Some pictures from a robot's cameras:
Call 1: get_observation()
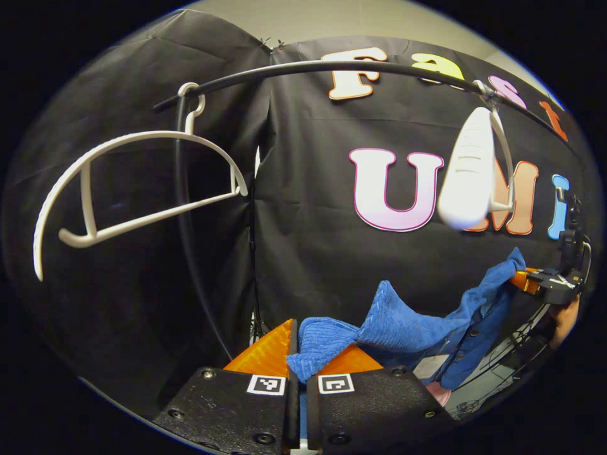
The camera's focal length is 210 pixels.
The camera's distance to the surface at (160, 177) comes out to thirty centimetres.
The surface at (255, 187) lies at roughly sixty-eight centimetres from the camera.
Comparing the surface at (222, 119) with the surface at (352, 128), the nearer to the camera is the surface at (222, 119).
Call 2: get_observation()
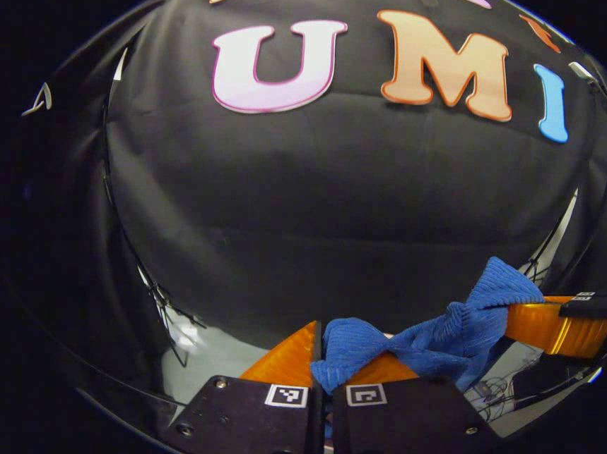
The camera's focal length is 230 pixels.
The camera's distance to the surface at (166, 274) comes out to sixty-four centimetres.
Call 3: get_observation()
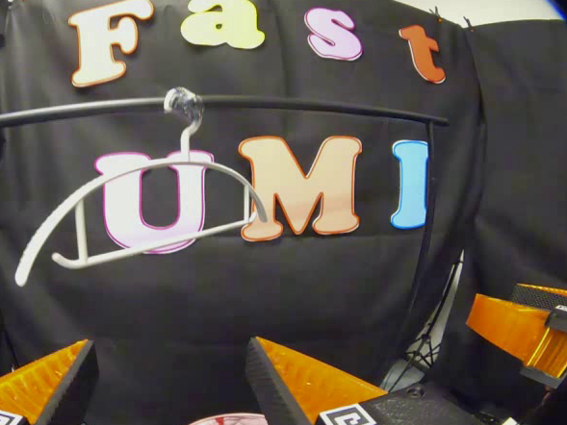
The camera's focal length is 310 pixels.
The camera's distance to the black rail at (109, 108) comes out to twenty-six centimetres.
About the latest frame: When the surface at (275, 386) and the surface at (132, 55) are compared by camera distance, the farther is the surface at (132, 55).
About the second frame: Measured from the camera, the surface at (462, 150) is thirty-six centimetres away.
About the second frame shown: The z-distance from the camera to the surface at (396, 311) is sixty-three centimetres.
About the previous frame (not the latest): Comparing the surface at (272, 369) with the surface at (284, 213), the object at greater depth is the surface at (284, 213).
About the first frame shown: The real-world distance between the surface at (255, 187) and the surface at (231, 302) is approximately fifty centimetres.
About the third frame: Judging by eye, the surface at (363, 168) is eighty-four centimetres from the camera.
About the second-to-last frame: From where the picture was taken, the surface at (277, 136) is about forty-two centimetres away.
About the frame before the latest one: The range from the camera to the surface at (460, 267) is fifty centimetres.
